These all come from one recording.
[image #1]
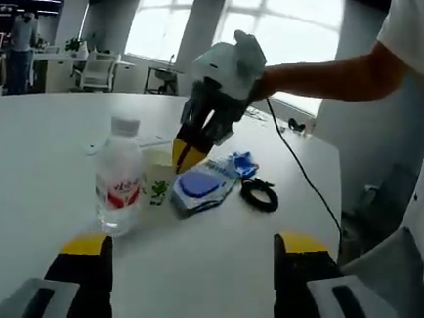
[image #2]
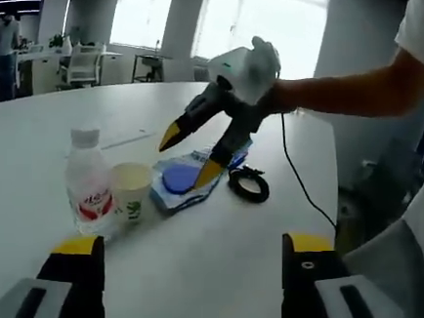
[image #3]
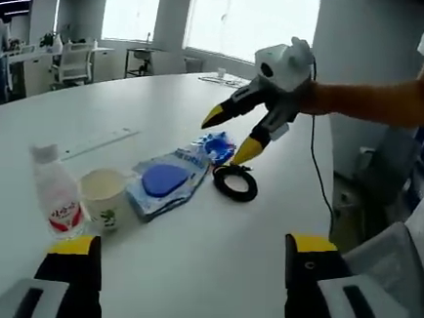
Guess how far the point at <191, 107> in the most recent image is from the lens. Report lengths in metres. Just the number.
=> 0.86
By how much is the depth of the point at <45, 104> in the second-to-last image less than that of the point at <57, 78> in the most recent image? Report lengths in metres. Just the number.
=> 1.53
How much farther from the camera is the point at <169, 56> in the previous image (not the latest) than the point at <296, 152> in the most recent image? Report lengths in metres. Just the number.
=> 2.25
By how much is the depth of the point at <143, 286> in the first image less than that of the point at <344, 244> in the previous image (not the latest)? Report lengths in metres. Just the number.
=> 1.25
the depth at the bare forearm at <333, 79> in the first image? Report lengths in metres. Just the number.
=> 0.27
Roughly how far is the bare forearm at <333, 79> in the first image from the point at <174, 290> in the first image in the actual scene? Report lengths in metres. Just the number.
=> 0.39
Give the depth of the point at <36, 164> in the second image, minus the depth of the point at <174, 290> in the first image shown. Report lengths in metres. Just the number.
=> 0.11
